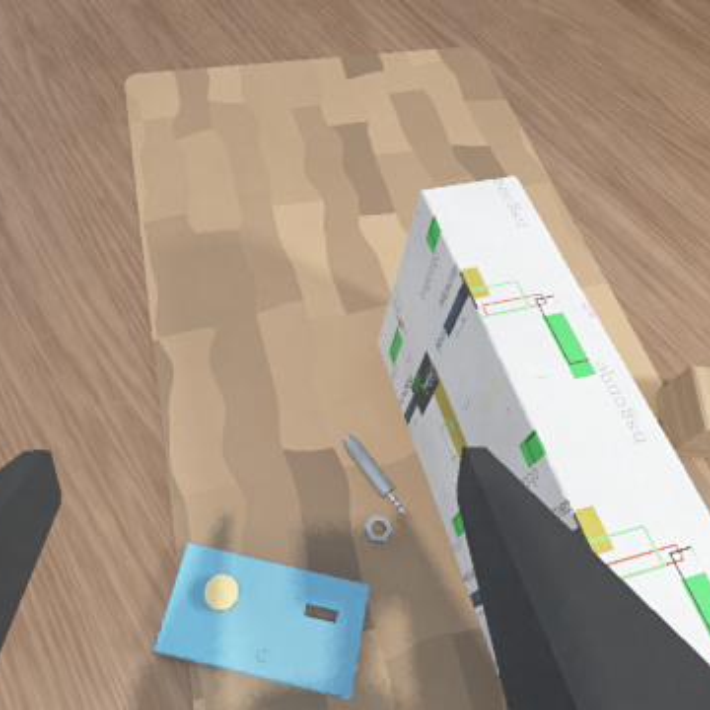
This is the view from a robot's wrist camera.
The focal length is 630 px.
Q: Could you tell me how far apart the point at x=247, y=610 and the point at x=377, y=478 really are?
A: About 9.6cm
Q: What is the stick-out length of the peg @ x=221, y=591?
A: About 0.8cm
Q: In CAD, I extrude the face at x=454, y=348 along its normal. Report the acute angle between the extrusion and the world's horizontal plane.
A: About 0°
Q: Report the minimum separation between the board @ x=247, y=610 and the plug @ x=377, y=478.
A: About 4.2cm
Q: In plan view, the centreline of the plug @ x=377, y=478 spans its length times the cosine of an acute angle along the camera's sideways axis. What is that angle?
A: About 53°
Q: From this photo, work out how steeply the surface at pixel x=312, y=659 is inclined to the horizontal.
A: About 0°
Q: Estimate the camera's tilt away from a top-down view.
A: About 31°
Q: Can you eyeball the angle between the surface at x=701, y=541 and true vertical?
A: About 90°
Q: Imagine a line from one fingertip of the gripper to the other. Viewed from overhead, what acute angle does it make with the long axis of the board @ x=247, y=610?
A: About 13°
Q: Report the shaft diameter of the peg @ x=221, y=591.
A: About 1.6cm
